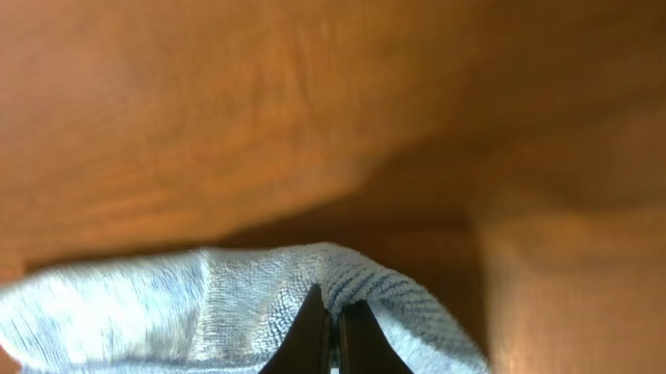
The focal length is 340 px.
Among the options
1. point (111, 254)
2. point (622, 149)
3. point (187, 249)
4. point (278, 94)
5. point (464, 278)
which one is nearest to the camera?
point (622, 149)

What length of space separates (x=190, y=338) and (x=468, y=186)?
15.0 centimetres

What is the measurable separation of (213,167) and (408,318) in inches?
4.36

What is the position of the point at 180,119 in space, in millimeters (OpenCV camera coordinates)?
(-75, -33, 170)

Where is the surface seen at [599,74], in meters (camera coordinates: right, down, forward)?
(0.083, -0.034, 0.102)

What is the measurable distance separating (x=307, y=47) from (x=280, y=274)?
0.097m

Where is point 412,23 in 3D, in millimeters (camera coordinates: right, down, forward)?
(30, -59, 122)

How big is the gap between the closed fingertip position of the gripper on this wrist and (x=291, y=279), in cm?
4.9

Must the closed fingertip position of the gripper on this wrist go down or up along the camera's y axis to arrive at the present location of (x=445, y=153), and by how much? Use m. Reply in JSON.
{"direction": "up", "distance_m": 0.047}

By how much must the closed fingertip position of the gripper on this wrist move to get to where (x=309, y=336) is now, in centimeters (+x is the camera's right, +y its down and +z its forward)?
(-0.4, -0.5, -2.8)

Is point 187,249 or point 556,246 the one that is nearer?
point 556,246

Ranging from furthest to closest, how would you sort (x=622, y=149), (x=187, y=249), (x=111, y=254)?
(x=111, y=254) → (x=187, y=249) → (x=622, y=149)

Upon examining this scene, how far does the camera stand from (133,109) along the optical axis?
7.15 inches

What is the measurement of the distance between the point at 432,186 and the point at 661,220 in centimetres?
6.7

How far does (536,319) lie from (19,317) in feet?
0.963

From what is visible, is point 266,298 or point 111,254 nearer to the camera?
point 266,298

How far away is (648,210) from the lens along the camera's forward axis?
101 millimetres

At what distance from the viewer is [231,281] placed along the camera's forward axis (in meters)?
0.158

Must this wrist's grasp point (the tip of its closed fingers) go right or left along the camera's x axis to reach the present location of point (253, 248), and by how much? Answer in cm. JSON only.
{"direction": "left", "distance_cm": 3.6}

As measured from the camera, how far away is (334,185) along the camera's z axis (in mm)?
141

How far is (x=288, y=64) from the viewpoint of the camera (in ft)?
0.470

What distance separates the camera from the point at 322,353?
6.6cm

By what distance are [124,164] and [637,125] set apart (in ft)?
0.741

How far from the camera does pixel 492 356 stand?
0.123 metres

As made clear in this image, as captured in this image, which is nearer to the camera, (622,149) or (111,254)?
(622,149)

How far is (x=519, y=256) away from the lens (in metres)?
0.116

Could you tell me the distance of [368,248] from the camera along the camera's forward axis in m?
0.137
